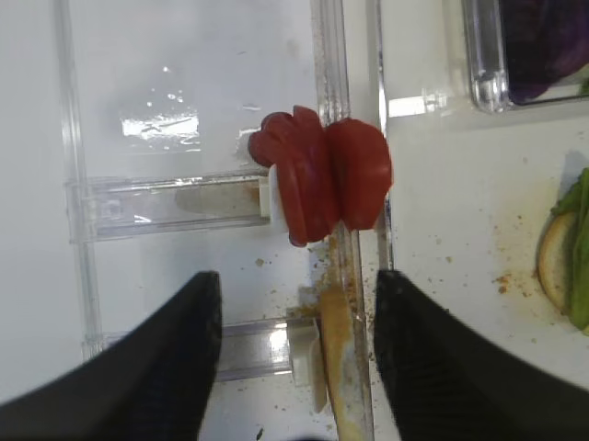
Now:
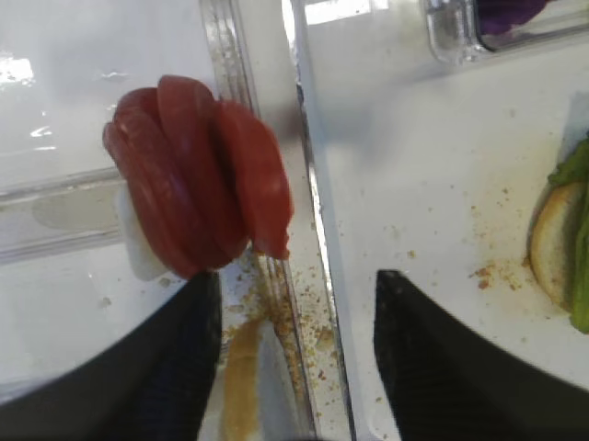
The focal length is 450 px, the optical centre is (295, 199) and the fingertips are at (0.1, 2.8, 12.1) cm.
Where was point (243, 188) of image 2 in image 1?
[354, 176]
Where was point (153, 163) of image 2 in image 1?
[299, 153]
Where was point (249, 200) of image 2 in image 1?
[359, 184]
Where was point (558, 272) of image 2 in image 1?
[560, 280]
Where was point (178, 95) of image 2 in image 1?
[307, 116]
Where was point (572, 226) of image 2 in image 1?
[569, 244]
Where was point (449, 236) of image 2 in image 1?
[477, 248]
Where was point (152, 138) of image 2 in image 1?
[297, 137]
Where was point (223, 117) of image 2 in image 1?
[338, 131]
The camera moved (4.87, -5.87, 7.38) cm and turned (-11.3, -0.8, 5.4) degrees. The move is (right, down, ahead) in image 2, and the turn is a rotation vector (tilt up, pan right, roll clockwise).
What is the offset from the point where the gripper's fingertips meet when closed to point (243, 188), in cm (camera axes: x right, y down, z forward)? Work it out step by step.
In image 1: (354, 176)
Lens distortion: small
With the camera's turn undone = (354, 176) rotated by (11.3, 0.8, -5.4) degrees = (356, 79)
Parallax in x = 356 - 243 = 113 px
Pixels from centre = 356 - 295 = 61 px
Depth = (focal length * move right - pixels from centre * move ahead) / parallax = (450 * 4.87 - 61 * 7.38) / 113 = (2191.5 - 450.18) / 113 = 1741.32 / 113 = 15.4 cm
Right of the camera = (x - centre x) * depth / focal length = (243 - 295) * 15.4 / 450 = -1.8 cm
Down from the camera = (y - centre y) * depth / focal length = (188 - 199) * 15.4 / 450 = -0.4 cm
From the fingertips = (right, down, depth) - fingertips = (-1.8, -0.4, 15.4) - (0.1, 2.8, 12.1) = (-1.9, -3.2, 3.3) cm
If I closed now, would that point be between the fingertips? no
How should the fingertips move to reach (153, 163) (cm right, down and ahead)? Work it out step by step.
In image 1: (299, 153)
Lens distortion: small
With the camera's turn undone = (299, 153) rotated by (11.3, 0.8, -5.4) degrees = (297, 60)
Parallax in x = 297 - 153 = 144 px
Pixels from centre = 297 - 295 = 2 px
Depth = (focal length * move right - pixels from centre * move ahead) / parallax = (450 * 4.87 - 2 * 7.38) / 144 = (2191.5 - 14.76) / 144 = 2176.74 / 144 = 15.1 cm
Right of the camera = (x - centre x) * depth / focal length = (153 - 295) * 15.1 / 450 = -4.8 cm
Down from the camera = (y - centre y) * depth / focal length = (163 - 199) * 15.1 / 450 = -1.2 cm
From the fingertips = (right, down, depth) - fingertips = (-4.8, -1.2, 15.1) - (0.1, 2.8, 12.1) = (-4.9, -4.0, 3.0) cm
If I closed now, would that point be between the fingertips? no
